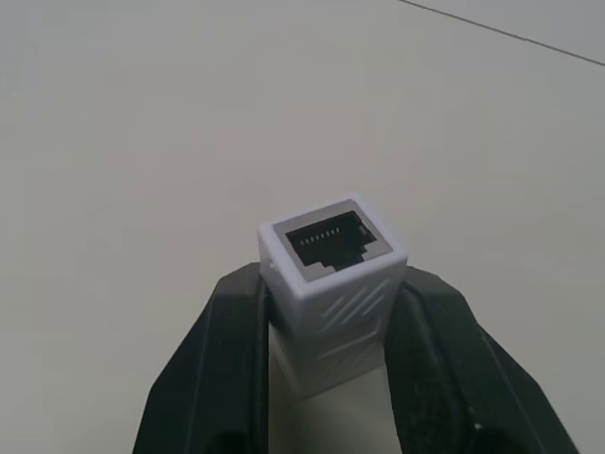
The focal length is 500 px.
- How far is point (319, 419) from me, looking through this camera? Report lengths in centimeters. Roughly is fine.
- 9 centimeters
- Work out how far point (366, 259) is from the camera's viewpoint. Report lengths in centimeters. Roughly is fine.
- 8 centimeters
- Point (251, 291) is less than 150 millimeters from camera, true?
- yes
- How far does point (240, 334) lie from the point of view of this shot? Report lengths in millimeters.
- 70 millimeters
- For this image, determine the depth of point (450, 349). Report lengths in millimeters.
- 67 millimeters
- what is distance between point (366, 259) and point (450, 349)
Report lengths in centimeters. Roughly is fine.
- 2 centimeters
